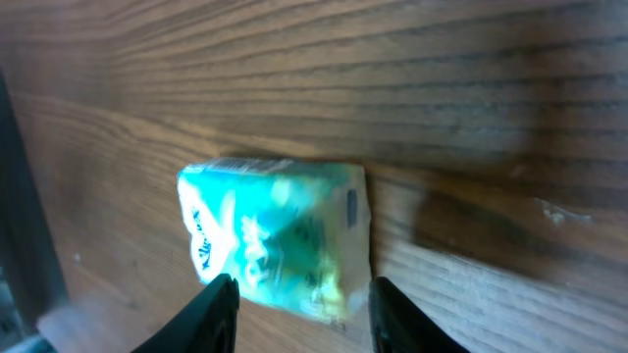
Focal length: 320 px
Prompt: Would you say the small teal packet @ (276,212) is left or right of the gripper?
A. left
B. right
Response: A.

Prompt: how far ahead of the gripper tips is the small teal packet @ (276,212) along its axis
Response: 1.5cm

